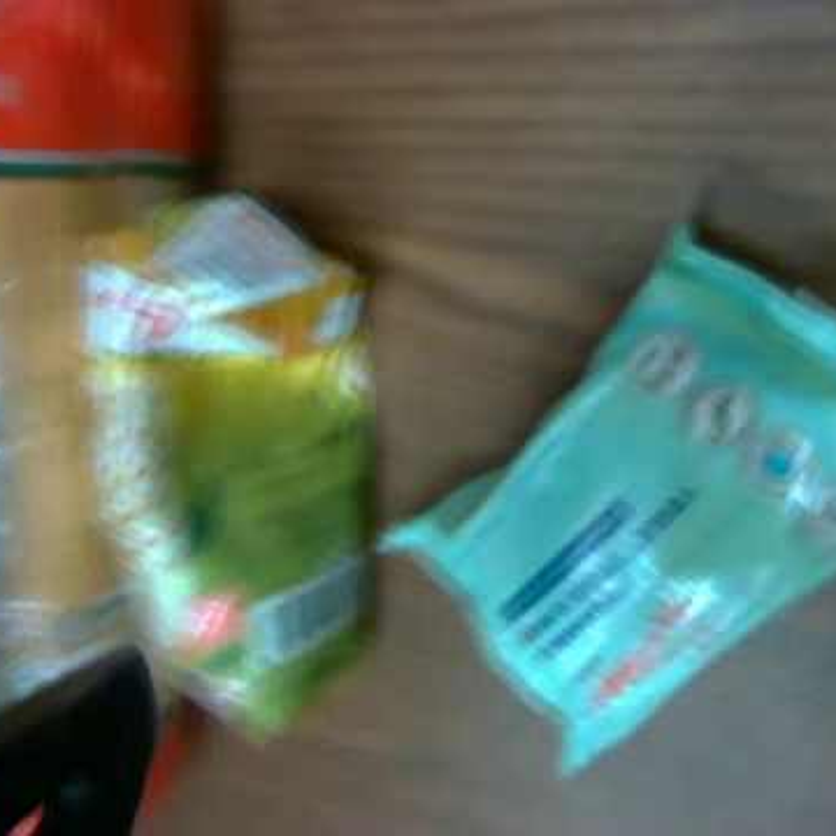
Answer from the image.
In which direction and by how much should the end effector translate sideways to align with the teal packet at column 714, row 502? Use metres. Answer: For the teal packet at column 714, row 502: 0.039 m to the right.
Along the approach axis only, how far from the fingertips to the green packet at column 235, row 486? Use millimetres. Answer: About 89 mm.
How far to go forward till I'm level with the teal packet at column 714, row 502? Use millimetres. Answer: Approximately 59 mm.
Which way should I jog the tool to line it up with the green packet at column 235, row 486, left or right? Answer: Left for the green packet at column 235, row 486.
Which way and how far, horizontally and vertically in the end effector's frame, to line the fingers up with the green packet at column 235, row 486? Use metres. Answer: The sideways and vertical offset from the gripper's axis to the green packet at column 235, row 486 is 0.070 m to the left and 0.022 m down.
